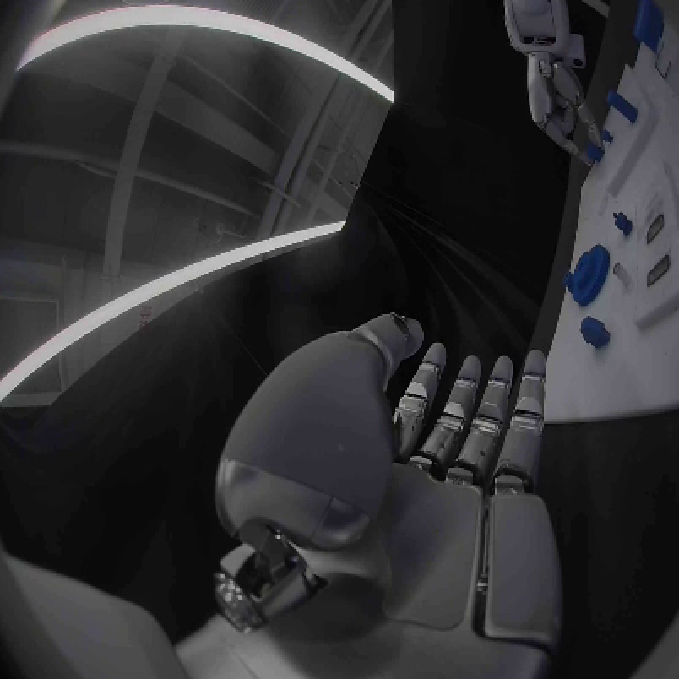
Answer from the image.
The camera is separated from point [239, 198] by 7.3 ft.
Relative to point [446, 279], point [245, 186] is further back by 3.9 ft.
Of point [272, 171] and point [470, 262], the one nearer the lens is point [470, 262].
The camera is separated from point [438, 255] by 3.5 ft.
The segment joining point [470, 262] and point [245, 186] has a length of 7.5 ft.
The range from the camera to point [215, 205] is 6.9 ft.
The distance separating point [438, 255] and point [272, 171] is roughly 6.9 ft.
